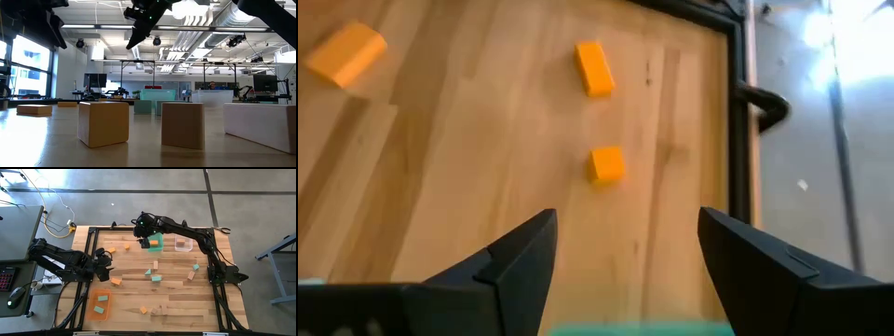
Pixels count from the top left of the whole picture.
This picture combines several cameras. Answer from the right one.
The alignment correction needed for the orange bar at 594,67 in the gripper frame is 2.0 centimeters to the left and 4.3 centimeters up.
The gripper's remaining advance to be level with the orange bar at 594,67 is 25.9 centimeters.
